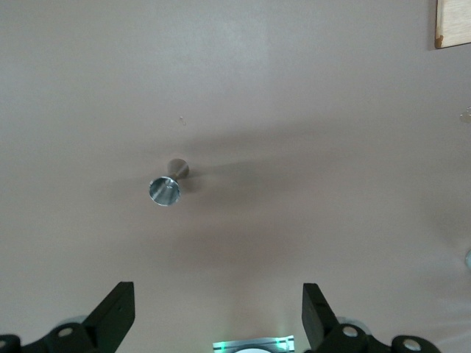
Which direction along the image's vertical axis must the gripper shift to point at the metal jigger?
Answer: up
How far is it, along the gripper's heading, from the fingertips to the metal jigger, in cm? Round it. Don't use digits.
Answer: thirty-eight centimetres
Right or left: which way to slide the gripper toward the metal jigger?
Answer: left
